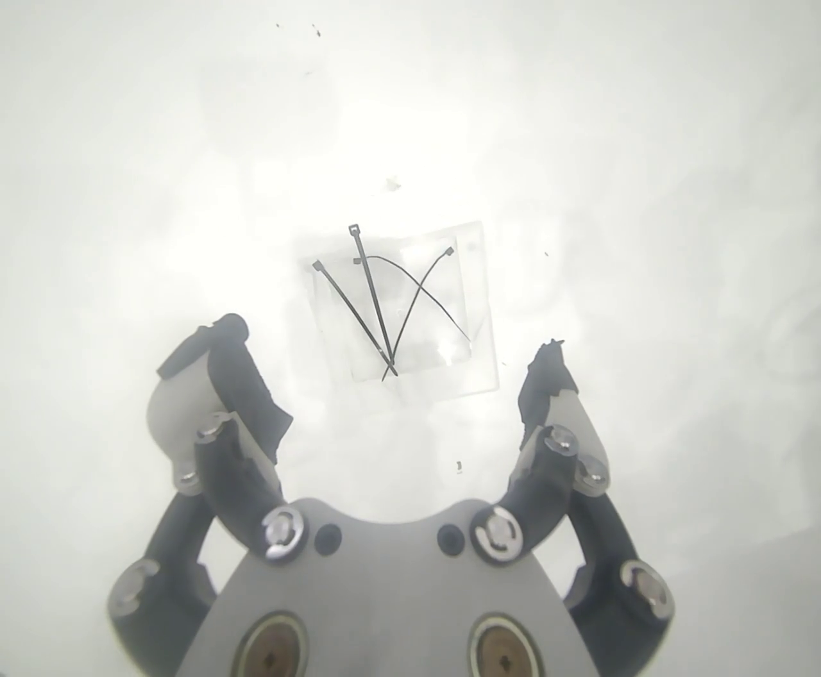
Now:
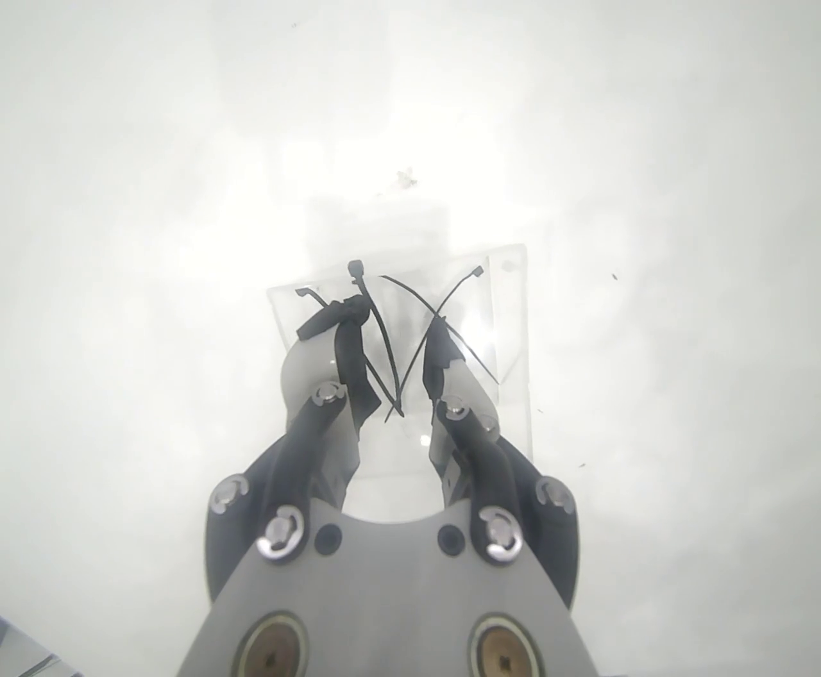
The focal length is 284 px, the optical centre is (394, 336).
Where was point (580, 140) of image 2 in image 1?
[515, 156]
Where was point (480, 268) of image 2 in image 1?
[450, 248]
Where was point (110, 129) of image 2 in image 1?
[150, 140]
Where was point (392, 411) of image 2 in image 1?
[388, 371]
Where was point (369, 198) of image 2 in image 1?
[365, 196]
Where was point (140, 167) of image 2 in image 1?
[174, 170]
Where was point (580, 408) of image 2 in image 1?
[532, 358]
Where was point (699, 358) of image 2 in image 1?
[611, 313]
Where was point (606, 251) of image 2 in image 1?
[539, 235]
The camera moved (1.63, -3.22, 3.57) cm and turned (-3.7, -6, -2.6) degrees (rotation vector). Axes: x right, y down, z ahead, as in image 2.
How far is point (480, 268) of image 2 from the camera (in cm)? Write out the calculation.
Match in image 1: (450, 248)
Lens distortion: small
With the camera's turn undone = (450, 248) rotated by (3.7, 6, 2.6) degrees = (488, 228)
Parallax in y = 228 - 268 = -40 px
Pixels from centre = 228 - 336 = -108 px
Depth = (focal length * move down - pixels from centre * move ahead) / parallax = (284 * (-3.22) - (-108) * 3.57) / (-40) = (-914.48 - (-385.56)) / (-40) = -528.92 / (-40) = 13.2 cm
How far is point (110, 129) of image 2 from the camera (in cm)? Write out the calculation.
Match in image 1: (150, 140)
Lens distortion: small
With the camera's turn undone = (150, 140) rotated by (3.7, 6, 2.6) degrees = (197, 119)
Parallax in x = 197 - 110 = 87 px
Pixels from centre = 197 - 394 = -197 px
Depth = (focal length * move right - pixels from centre * move ahead) / parallax = (284 * 1.63 - (-197) * 3.57) / 87 = (462.92 - (-703.29)) / 87 = 1166.21 / 87 = 13.4 cm
